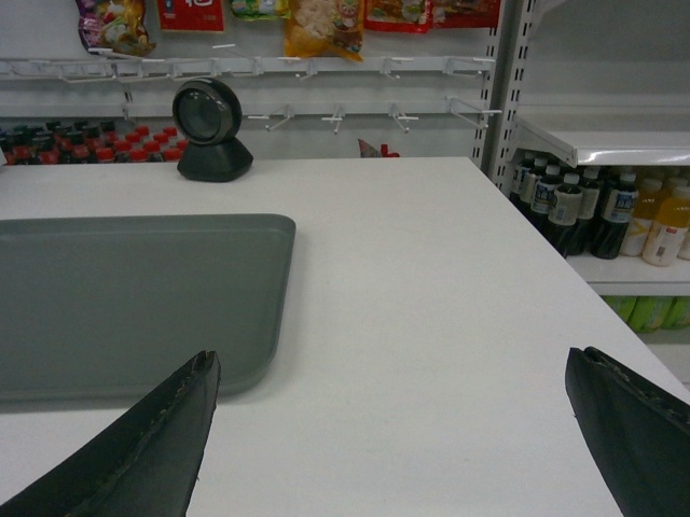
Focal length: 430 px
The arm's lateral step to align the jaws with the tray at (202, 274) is 15.8 centimeters left.
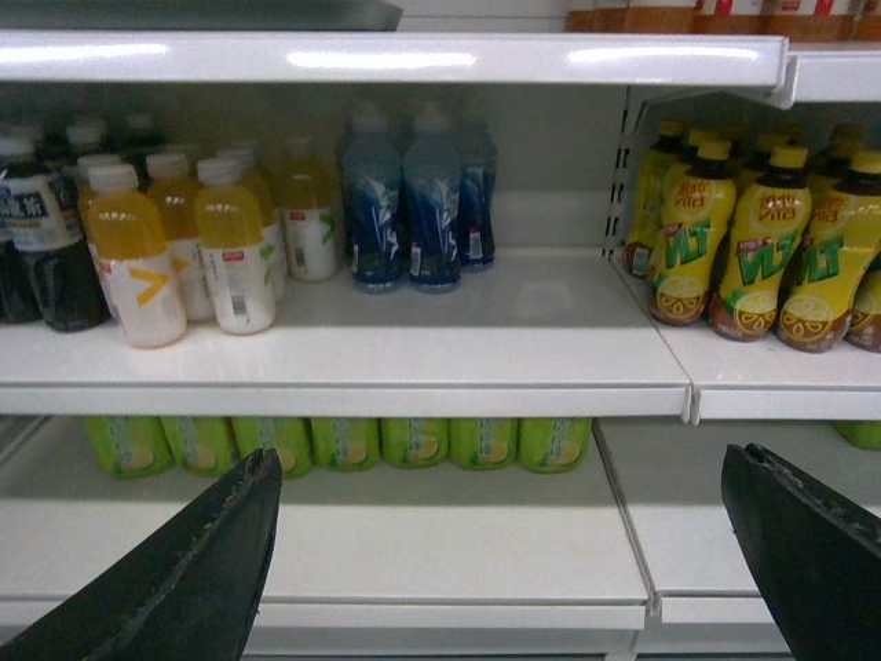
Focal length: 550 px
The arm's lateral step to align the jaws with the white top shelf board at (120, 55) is 25.2 centimeters left.
